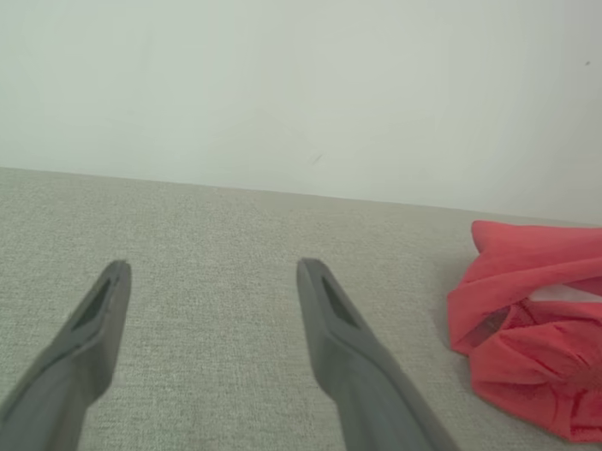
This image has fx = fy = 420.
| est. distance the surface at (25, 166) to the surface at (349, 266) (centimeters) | 48.6 |
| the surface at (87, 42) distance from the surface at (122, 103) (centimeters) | 8.5 |
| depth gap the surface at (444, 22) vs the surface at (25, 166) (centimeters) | 9.6 |
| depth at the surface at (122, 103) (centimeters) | 54.6 |
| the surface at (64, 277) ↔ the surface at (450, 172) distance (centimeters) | 63.8 |
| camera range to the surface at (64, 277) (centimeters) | 24.9 |
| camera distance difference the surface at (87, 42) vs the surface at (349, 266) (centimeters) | 15.2 |
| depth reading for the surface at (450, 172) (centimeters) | 74.1 |
